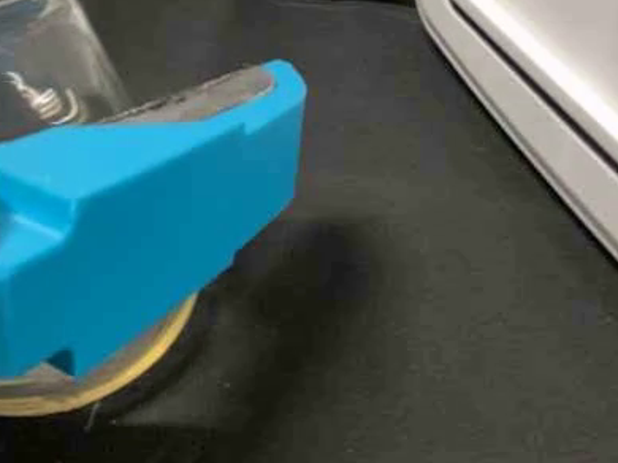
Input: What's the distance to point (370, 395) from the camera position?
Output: Approximately 18.5cm.
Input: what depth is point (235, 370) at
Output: Approximately 18.5cm.
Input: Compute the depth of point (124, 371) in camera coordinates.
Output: Approximately 17.0cm.
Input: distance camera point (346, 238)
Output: Approximately 21.9cm.
